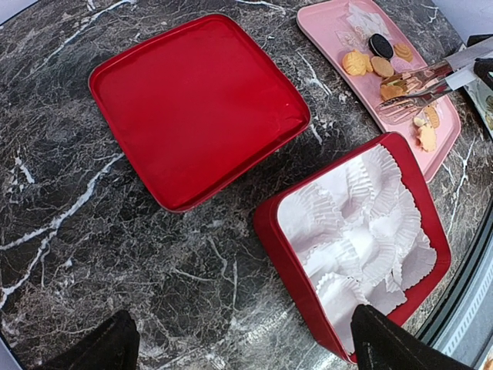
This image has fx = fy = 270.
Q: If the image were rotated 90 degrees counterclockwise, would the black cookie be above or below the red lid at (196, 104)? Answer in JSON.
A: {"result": "above"}
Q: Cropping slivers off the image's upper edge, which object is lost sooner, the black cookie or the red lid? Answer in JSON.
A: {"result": "the black cookie"}
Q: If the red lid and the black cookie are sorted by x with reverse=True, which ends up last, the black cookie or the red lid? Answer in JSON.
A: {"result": "the red lid"}
